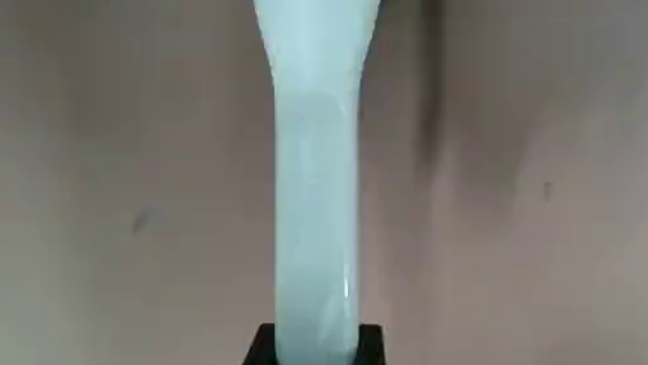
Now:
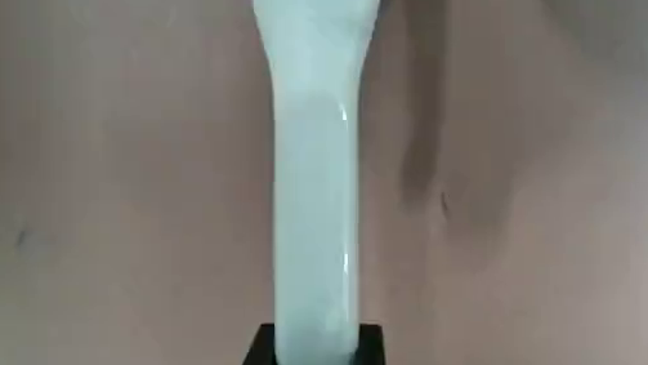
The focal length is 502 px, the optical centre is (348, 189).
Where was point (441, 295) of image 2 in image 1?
[530, 270]
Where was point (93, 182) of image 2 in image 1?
[213, 166]
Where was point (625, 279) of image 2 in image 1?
out of view
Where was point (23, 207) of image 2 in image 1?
[143, 189]
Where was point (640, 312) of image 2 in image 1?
out of view
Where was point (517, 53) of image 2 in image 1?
[625, 49]
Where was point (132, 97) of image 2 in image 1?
[259, 87]
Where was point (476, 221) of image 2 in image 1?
[570, 202]
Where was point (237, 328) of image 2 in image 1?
hidden
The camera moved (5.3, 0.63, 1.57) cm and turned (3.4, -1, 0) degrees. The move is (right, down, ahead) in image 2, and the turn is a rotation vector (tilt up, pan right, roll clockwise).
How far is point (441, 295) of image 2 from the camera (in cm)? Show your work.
In image 1: (530, 270)
Lens distortion: small
Corrected for the turn = (530, 270) rotated by (-3.4, 1, 0) degrees = (542, 302)
Parallax in x = 542 - 441 = 101 px
Pixels from centre = 542 - 348 = 194 px
Depth = (focal length * move right - pixels from centre * move ahead) / parallax = (502 * 5.3 - 194 * 1.57) / 101 = (2660.6 - 304.58) / 101 = 2356.02 / 101 = 23.3 cm
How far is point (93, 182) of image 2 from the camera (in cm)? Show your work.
In image 1: (213, 166)
Lens distortion: small
Corrected for the turn = (213, 166) rotated by (-3.4, 1, 0) degrees = (222, 196)
Parallax in x = 222 - 93 = 129 px
Pixels from centre = 222 - 348 = -126 px
Depth = (focal length * move right - pixels from centre * move ahead) / parallax = (502 * 5.3 - (-126) * 1.57) / 129 = (2660.6 - (-197.82)) / 129 = 2858.42 / 129 = 22.2 cm
